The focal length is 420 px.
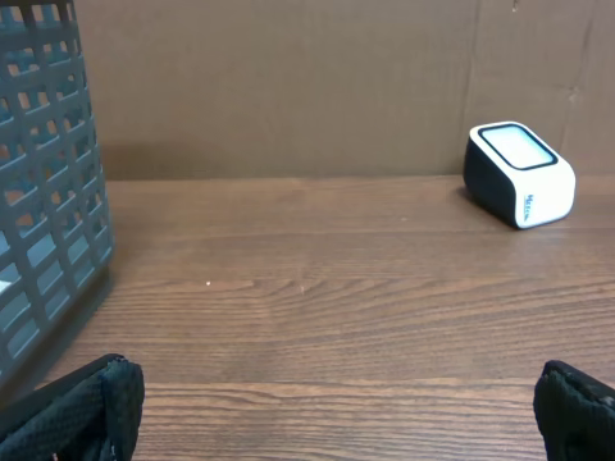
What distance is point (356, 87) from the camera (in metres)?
0.570

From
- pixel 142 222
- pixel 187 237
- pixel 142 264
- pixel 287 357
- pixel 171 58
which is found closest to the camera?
pixel 287 357

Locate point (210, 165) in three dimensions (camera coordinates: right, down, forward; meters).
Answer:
(-0.148, -0.100, 0.653)

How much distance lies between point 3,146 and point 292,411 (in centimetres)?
25.1

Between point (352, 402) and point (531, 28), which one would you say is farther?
point (531, 28)

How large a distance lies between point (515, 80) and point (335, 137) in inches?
10.12

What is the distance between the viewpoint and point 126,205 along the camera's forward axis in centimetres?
57.4

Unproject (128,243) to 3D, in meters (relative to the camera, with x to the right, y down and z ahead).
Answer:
(-0.202, 0.015, 0.485)

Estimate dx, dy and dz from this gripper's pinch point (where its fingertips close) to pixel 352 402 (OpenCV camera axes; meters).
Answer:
(0.026, 0.084, 0.188)

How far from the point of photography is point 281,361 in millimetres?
319

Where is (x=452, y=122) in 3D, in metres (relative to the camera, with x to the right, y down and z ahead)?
(0.206, -0.153, 0.576)

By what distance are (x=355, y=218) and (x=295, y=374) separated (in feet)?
0.799

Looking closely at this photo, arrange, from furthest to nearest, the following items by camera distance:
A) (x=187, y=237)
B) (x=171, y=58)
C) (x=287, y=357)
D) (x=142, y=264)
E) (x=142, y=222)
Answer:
(x=171, y=58)
(x=142, y=222)
(x=187, y=237)
(x=142, y=264)
(x=287, y=357)

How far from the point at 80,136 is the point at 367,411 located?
0.290 meters

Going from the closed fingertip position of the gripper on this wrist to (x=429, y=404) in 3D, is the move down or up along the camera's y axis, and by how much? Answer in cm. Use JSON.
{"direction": "down", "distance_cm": 8.4}

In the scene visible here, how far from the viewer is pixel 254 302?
1.254ft

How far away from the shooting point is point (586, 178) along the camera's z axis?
571mm

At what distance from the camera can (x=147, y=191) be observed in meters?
0.613

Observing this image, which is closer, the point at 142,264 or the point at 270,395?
the point at 270,395

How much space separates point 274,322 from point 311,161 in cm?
33.0

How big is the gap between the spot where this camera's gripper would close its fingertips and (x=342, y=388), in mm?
215

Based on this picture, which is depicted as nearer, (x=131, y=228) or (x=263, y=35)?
(x=131, y=228)

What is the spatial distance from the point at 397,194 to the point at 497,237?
153mm

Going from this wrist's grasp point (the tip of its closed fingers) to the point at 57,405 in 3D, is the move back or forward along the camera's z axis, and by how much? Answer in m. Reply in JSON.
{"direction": "back", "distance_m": 0.022}

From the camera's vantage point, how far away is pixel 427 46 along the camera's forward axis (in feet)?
1.746

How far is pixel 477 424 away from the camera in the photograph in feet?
0.857

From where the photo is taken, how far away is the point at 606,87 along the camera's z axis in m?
0.531
